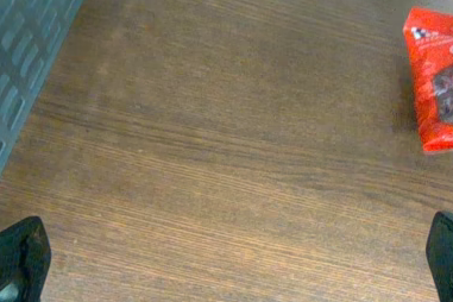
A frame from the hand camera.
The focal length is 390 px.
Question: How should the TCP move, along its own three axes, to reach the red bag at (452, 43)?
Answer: 223 mm right, 53 mm down, 321 mm forward

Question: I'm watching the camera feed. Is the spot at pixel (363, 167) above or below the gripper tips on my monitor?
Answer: above

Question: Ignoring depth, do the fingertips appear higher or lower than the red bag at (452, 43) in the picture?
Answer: lower

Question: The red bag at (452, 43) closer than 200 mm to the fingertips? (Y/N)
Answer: N

